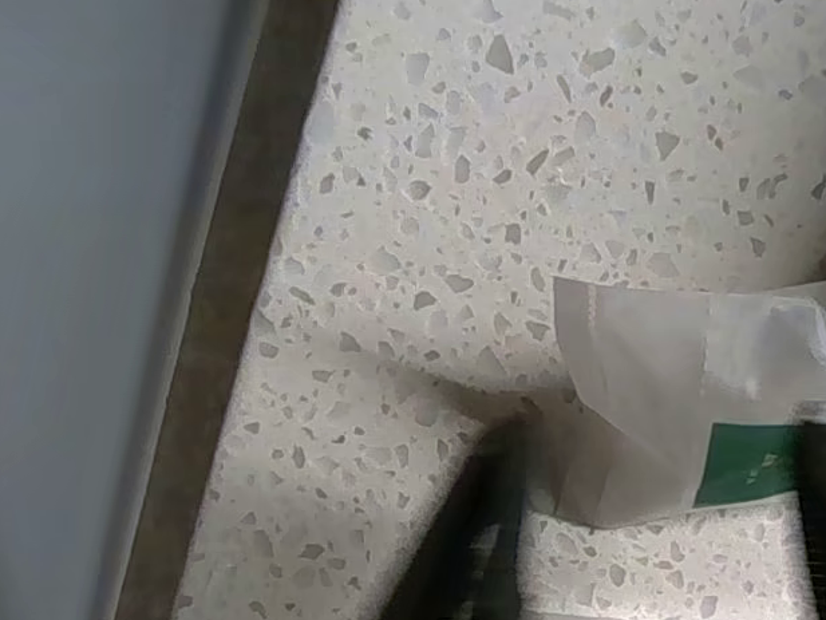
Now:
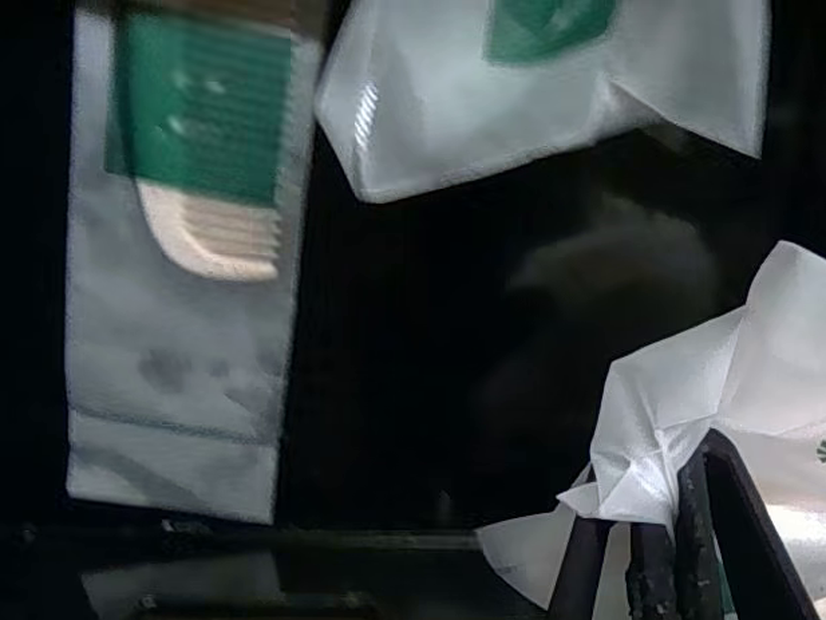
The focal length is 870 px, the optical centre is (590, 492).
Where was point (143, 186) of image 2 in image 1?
out of view
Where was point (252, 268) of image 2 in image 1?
out of view
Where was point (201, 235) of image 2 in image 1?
out of view
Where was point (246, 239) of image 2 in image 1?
out of view
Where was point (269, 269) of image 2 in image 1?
out of view
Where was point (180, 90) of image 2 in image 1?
out of view
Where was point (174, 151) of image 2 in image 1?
out of view
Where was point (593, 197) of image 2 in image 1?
out of view
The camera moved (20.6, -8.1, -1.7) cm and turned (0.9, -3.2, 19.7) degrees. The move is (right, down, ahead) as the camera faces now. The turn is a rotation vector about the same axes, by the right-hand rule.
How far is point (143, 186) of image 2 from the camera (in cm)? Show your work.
Same point in image 1: out of view, so can't triangulate
Estimated depth ≈ 15.4 cm
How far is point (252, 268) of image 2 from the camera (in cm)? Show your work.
Same point in image 1: out of view, so can't triangulate
Estimated depth ≈ 16.2 cm
